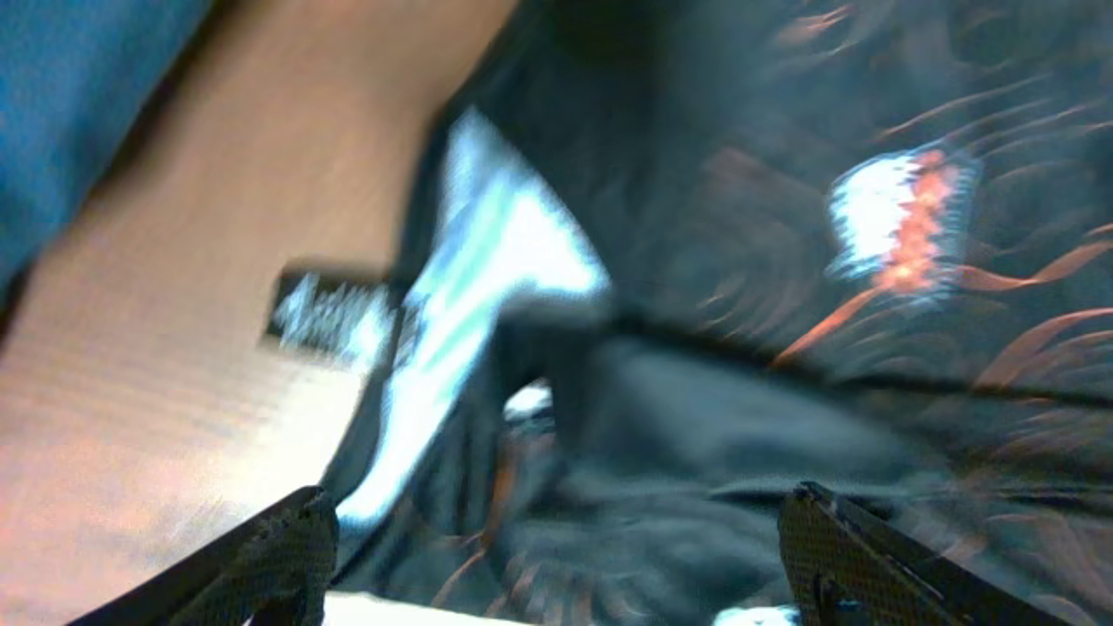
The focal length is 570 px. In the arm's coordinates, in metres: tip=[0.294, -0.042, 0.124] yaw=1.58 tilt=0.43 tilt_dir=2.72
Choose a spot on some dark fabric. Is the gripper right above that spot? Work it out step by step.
Dark fabric: at (87, 51)
Going straight down, the gripper lands at: (493, 374)
Error right in the picture ≈ -0.112 m
Error up in the picture ≈ 0.099 m
Picture right, in the arm's axes = (cos(yaw), sin(yaw)) = (cos(1.58), sin(1.58)) = (-0.009, 1.000)
Picture up, in the arm's axes = (-sin(yaw), cos(yaw)) = (-1.000, -0.009)
Move = error right × picture right + error up × picture up = -0.112 × (-0.009, 1.000) + 0.099 × (-1.000, -0.009) = (-0.098, -0.113) m
New position = tip + move = (0.294, -0.042) + (-0.098, -0.113) = (0.196, -0.155) m
Distance to move = √((-0.098)² + (-0.113)²) = 0.150 m
Lined up (within 0.02 m)? 0.150 ≥ 0.02, so no
